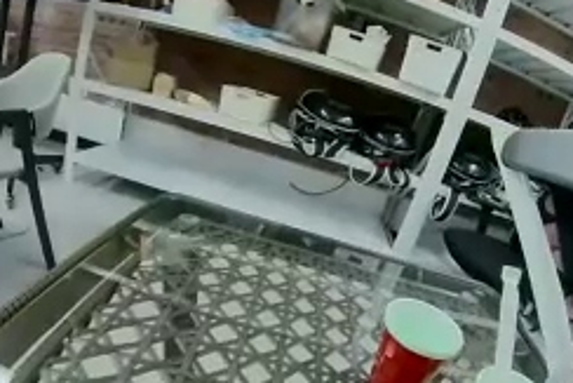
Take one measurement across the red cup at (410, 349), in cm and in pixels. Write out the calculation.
Actual size ≈ 5.8 cm
Opposite edges: (382, 343), (448, 359)
Size in the image = √((448 − 382)² + (359 − 343)²) = 68 px
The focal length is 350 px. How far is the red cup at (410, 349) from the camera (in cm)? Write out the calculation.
Depth = focal length × actual size ÷ size in the image = 350 × 5.8 ÷ 68 = 29.9 cm
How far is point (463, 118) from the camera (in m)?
1.648
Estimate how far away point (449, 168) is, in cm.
180.3
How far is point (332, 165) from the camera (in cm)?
243.3
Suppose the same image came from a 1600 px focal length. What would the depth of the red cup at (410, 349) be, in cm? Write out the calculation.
Depth = focal length × actual size ÷ size in the image = 1600 × 5.8 ÷ 68 = 136.5 cm
